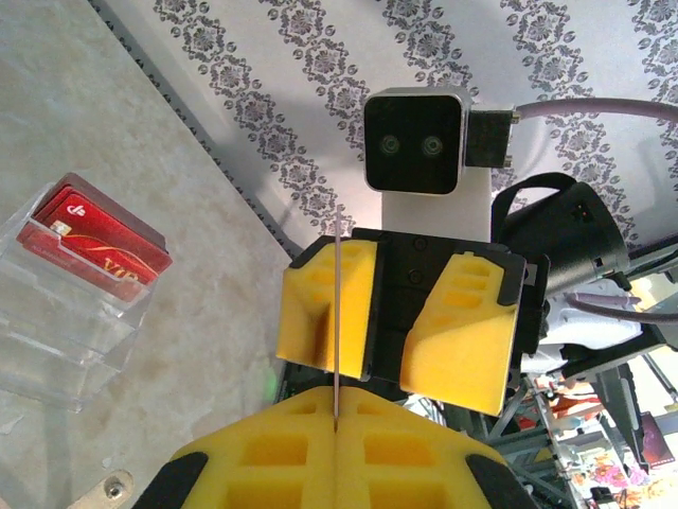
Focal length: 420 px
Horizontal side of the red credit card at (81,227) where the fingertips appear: right
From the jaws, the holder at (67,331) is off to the left as seen in the photo.
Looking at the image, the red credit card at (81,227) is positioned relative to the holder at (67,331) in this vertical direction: up.
